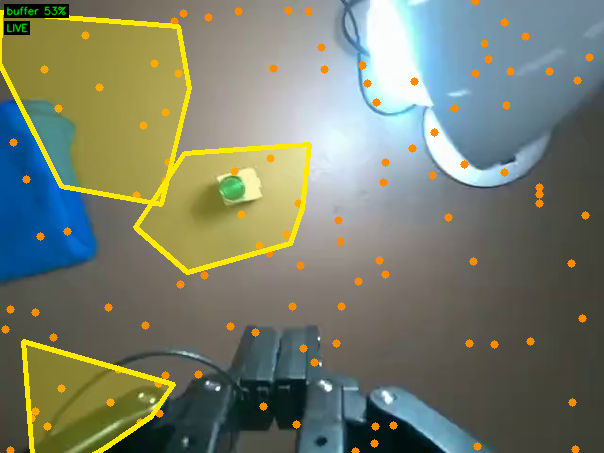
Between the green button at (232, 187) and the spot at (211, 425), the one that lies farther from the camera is the green button at (232, 187).
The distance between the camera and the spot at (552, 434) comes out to 46 cm.
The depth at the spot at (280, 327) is 43 cm.
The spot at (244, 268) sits 42 cm from the camera.
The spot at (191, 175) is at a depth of 41 cm.
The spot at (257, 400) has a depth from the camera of 11 cm.
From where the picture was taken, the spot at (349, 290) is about 43 cm away.
